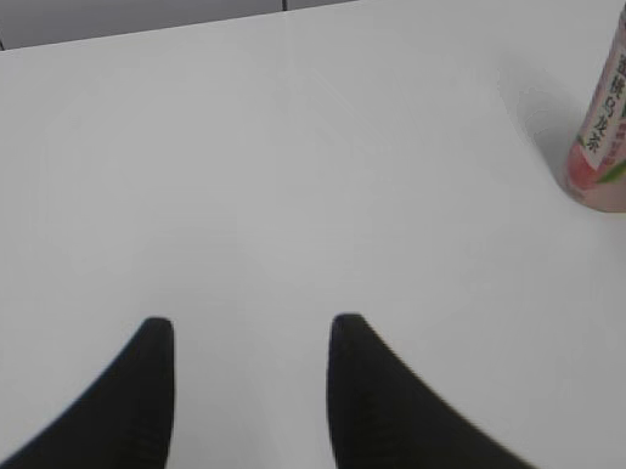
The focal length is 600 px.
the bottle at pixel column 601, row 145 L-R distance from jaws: Right 258 millimetres.
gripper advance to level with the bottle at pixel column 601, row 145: 320 millimetres.
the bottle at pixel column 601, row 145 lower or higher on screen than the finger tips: Higher.
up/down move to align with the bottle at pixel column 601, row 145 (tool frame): Down 54 millimetres.
